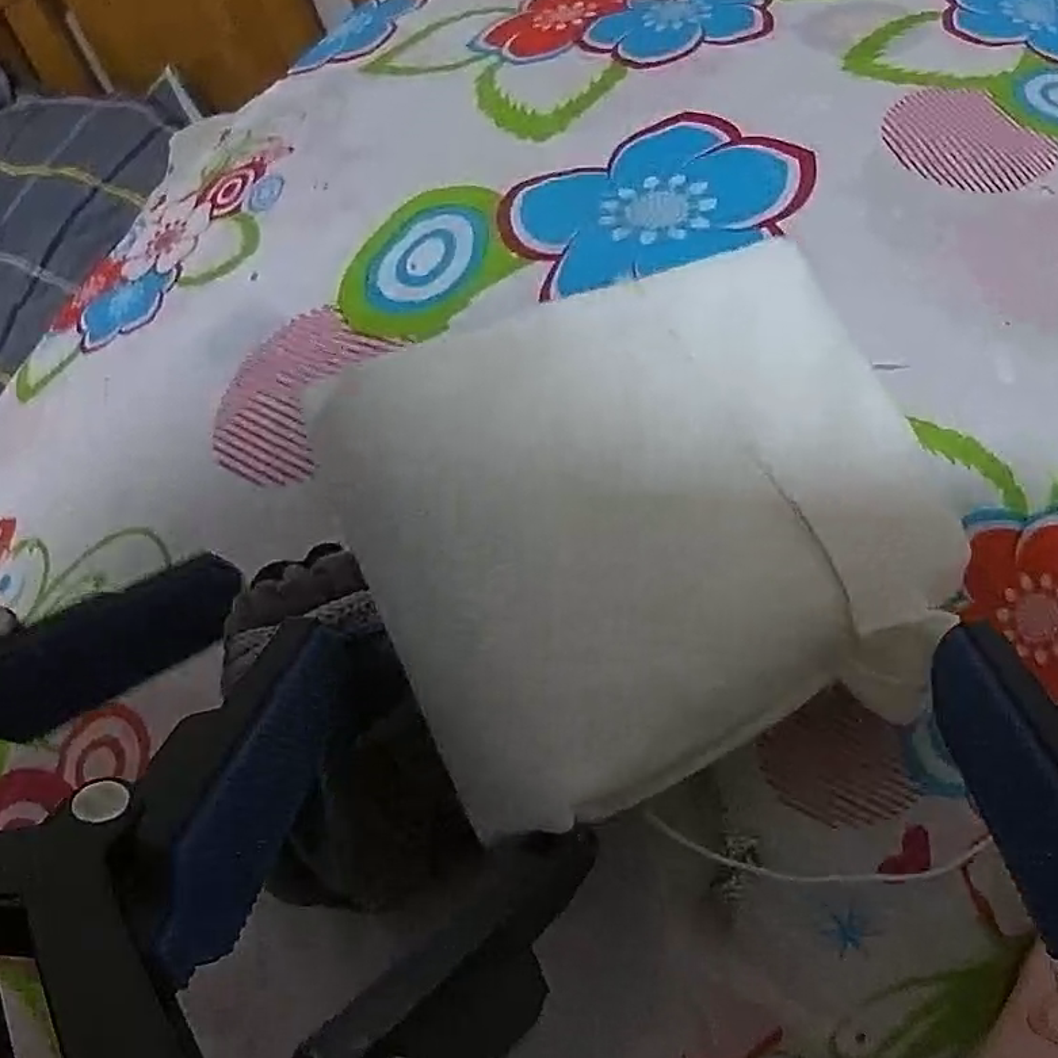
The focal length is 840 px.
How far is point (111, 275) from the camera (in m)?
0.268
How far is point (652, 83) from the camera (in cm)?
26.8
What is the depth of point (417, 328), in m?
0.214
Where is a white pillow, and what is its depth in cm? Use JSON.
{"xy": [619, 547], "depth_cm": 11.2}
